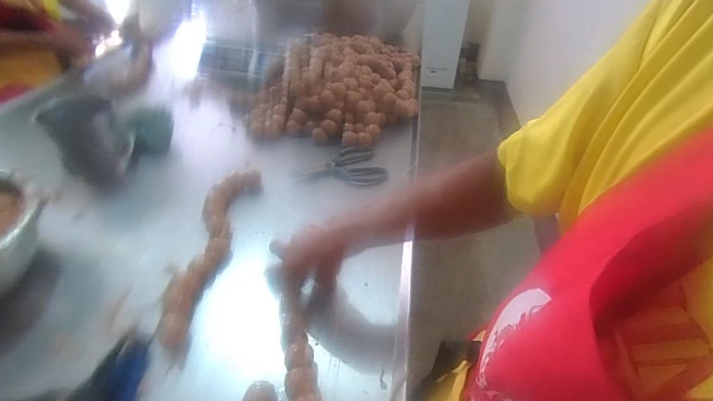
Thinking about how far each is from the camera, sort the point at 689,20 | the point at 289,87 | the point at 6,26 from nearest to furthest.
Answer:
the point at 689,20
the point at 289,87
the point at 6,26

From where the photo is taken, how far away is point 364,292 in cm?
53.1

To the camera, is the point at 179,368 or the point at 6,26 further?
the point at 6,26

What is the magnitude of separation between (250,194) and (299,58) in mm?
365

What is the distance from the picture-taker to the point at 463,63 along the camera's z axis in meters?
2.589

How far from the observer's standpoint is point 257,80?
100.7 centimetres

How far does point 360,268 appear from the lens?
0.559m

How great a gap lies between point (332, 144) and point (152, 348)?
52.4 centimetres

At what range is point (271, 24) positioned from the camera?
4.009 ft

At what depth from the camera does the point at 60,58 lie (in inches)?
40.94

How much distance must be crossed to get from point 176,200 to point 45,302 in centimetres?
26.2

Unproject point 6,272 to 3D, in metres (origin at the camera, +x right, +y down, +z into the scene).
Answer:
(-0.514, 0.106, 0.523)

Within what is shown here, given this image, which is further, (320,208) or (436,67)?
(436,67)

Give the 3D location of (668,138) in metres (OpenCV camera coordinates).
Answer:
(0.165, -0.033, 0.188)

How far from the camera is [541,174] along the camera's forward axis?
310 millimetres

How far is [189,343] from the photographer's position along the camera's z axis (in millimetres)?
457

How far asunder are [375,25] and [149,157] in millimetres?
971

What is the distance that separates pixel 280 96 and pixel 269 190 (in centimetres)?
30.7

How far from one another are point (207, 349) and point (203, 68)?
0.841 meters

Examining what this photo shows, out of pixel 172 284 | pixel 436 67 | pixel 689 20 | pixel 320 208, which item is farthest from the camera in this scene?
pixel 436 67

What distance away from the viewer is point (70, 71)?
42.15 inches

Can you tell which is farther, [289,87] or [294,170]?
[289,87]

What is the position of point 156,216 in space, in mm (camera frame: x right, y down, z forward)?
(-386, 31, 691)
